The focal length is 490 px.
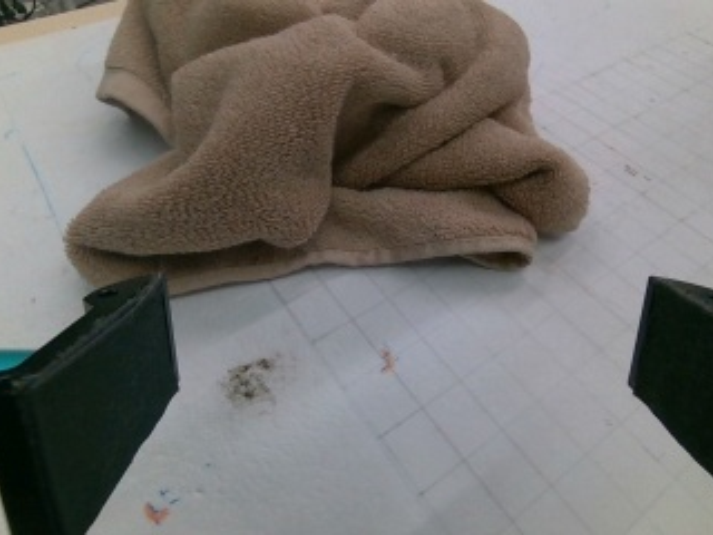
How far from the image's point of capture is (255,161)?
18.7 cm

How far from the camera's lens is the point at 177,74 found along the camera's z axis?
0.672 ft

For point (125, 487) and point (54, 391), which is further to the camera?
point (125, 487)

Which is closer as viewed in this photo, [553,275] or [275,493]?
[275,493]

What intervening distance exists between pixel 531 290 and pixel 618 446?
0.239 feet

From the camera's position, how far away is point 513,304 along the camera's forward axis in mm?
217

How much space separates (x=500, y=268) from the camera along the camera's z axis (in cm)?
22.8

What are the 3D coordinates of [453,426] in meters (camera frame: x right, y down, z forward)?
(0.036, 0.060, 0.181)

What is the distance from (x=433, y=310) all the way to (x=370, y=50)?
0.113 metres

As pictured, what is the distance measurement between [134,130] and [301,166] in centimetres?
15.1

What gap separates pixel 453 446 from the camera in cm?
17.7

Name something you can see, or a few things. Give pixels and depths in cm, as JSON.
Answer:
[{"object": "towel", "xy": [328, 143], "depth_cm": 19.8}]

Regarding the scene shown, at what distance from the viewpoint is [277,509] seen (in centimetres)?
16.2

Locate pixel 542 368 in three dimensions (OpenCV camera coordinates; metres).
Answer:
(0.076, 0.042, 0.198)

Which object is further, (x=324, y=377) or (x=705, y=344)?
(x=324, y=377)

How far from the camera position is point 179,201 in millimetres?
185

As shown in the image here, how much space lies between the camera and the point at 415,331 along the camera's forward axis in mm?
207

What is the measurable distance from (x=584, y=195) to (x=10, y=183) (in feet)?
0.971
